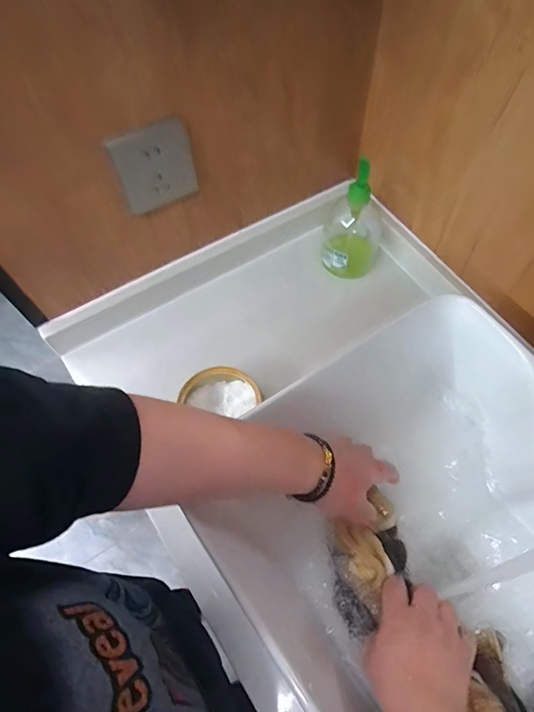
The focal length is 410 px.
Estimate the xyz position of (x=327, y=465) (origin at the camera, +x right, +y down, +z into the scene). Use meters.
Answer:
(0.051, 0.091, 0.321)

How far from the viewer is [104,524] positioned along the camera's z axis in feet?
3.83

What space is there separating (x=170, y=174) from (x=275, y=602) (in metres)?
0.46

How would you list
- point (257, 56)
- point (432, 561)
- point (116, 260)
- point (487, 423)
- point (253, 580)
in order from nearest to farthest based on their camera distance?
point (253, 580)
point (432, 561)
point (487, 423)
point (257, 56)
point (116, 260)

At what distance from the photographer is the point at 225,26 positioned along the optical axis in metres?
0.44

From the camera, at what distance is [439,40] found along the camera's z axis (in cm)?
46.4

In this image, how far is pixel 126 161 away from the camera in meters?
0.46

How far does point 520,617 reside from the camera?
1.168 ft

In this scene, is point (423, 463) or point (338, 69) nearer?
point (423, 463)

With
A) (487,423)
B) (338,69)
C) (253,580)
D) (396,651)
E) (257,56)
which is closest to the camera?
(396,651)

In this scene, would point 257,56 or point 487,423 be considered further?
point 257,56

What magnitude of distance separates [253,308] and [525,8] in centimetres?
42.6

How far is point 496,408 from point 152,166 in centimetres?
46.3

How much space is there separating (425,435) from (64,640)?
39.6cm

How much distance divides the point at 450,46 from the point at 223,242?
33.9cm

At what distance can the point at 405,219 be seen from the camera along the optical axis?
629 millimetres

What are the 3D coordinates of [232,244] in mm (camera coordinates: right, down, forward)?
(-46, -156, 624)

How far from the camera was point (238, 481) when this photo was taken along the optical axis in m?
0.31

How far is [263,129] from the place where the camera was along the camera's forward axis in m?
0.55

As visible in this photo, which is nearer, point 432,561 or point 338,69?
point 432,561

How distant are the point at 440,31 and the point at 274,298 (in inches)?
13.87

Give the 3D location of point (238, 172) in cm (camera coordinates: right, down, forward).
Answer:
(-3.3, -23.7, 58.4)

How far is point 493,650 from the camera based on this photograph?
1.110 ft
